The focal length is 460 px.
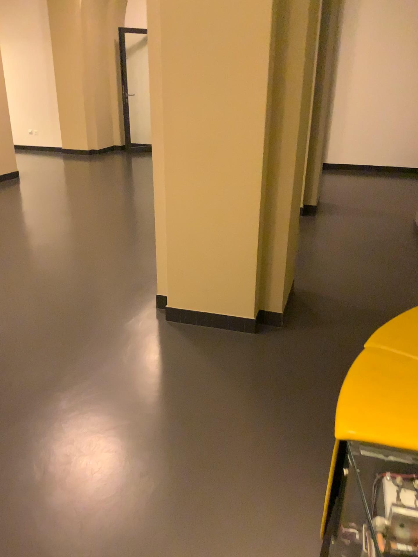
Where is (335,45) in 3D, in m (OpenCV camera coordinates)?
(1.27, -2.26, 4.60)

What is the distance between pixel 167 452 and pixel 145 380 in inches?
19.5

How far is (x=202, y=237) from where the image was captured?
2.57 m

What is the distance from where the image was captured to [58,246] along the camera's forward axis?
400 cm

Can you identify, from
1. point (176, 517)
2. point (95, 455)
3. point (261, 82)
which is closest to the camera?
point (176, 517)

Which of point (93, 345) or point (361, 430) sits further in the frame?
point (93, 345)

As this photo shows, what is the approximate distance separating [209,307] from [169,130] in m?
1.02

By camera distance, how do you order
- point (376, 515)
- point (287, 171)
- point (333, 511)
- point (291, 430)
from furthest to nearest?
point (287, 171)
point (291, 430)
point (333, 511)
point (376, 515)

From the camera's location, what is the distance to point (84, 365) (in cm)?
238

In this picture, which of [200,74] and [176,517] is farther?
[200,74]

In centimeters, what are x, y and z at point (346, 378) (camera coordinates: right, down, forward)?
(44, 34, 146)

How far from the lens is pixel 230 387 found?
7.31 ft

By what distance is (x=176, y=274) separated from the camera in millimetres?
2725

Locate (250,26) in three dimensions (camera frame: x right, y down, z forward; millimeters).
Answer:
(194, -1129, 2117)

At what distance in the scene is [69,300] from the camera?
3.07 m

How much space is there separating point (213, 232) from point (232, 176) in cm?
33

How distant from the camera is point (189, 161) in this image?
2434 millimetres

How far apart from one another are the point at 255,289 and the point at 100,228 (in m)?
2.29

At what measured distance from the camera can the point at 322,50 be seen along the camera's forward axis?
448cm

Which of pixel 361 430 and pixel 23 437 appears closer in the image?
pixel 361 430

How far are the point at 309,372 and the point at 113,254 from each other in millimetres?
2092

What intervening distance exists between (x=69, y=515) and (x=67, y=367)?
91 centimetres

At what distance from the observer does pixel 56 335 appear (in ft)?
8.71
